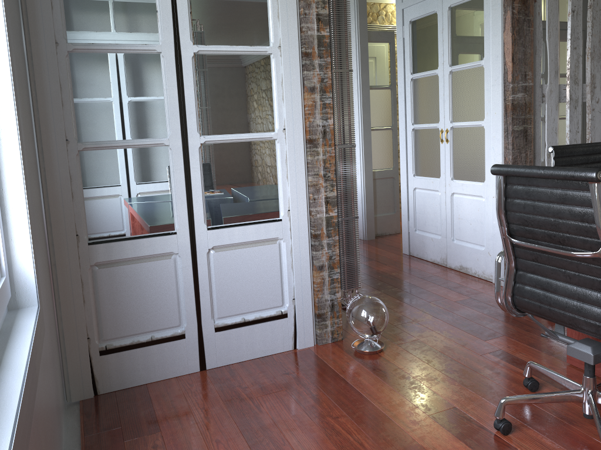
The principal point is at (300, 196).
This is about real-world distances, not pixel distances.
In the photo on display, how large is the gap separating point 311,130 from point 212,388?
1369 mm

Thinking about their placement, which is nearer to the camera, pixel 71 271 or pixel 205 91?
pixel 71 271

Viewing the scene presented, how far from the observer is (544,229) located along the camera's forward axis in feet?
5.91

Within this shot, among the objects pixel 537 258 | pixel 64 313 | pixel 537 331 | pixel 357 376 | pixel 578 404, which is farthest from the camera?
pixel 537 331

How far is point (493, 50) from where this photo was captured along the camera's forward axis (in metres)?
3.58

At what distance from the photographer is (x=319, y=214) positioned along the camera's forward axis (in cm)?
279

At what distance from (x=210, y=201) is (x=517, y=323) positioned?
6.29 ft

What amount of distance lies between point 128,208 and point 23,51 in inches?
31.4

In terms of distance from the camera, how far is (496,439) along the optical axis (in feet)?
6.36

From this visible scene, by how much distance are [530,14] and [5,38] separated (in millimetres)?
2847

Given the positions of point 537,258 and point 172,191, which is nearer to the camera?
point 537,258

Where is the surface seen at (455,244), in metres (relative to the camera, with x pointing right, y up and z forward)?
(1.24, -0.39, 4.17)

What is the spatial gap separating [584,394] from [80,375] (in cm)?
212

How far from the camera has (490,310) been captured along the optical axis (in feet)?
10.7

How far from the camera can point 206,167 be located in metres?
2.56

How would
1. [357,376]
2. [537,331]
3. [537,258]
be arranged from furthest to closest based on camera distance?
1. [537,331]
2. [357,376]
3. [537,258]

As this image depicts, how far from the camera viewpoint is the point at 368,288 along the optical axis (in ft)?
12.6

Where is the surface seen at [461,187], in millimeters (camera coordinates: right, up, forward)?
(1249, 68, 4029)

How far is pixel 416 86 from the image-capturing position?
4451mm

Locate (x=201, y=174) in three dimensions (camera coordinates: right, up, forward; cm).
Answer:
(-49, 11, 254)

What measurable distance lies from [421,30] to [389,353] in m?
2.77

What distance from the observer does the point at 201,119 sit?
253cm
